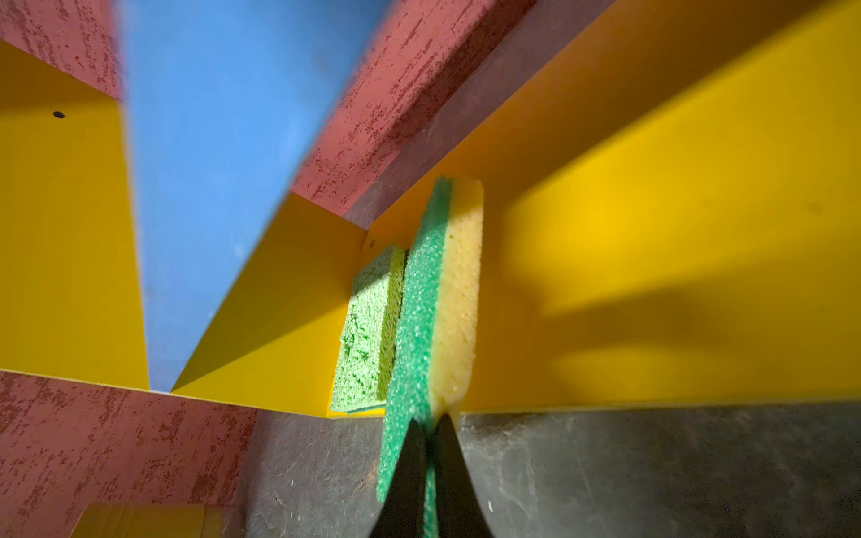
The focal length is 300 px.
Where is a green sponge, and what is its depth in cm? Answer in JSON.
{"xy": [366, 357], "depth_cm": 21.9}
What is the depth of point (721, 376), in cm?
8.8
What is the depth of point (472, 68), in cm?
35.2
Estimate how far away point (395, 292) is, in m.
0.230
